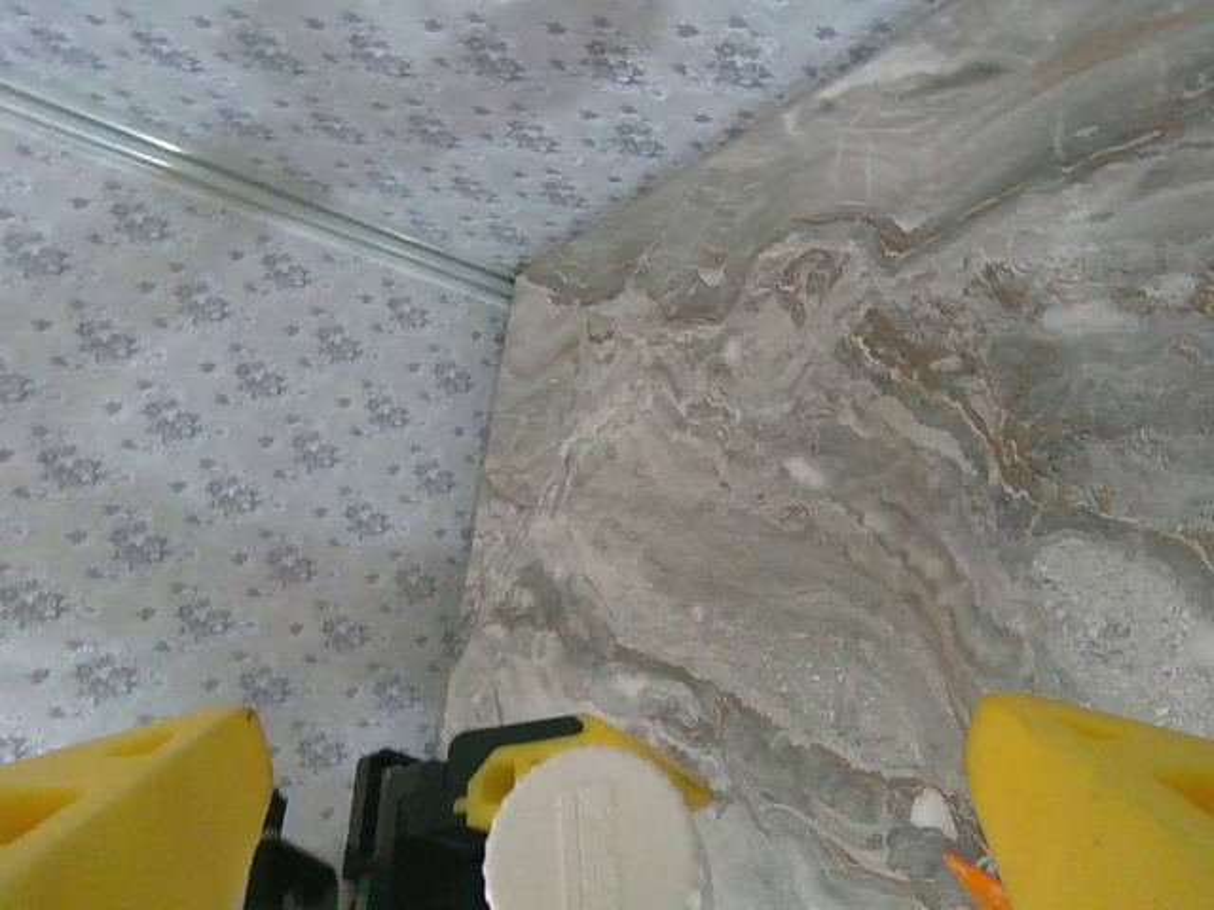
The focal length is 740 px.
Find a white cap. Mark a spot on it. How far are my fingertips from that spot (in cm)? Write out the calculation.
Where the fingertips would meet: at (617, 736), depth ≈ 9.3 cm
White cap: at (592, 833), depth ≈ 14.0 cm
Forward = object depth - fingertip depth = 14.0 - 9.3 = 4.7 cm
Right of the fingertips ≈ -0.4 cm
Down from the fingertips ≈ 3.6 cm
Straight-line distance = √(forward² + right² + down²) = √(4.7² + (-0.4)² + 3.6²) = 5.9 cm
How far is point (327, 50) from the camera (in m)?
0.546
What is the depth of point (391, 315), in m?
0.808
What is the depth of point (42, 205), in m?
0.638
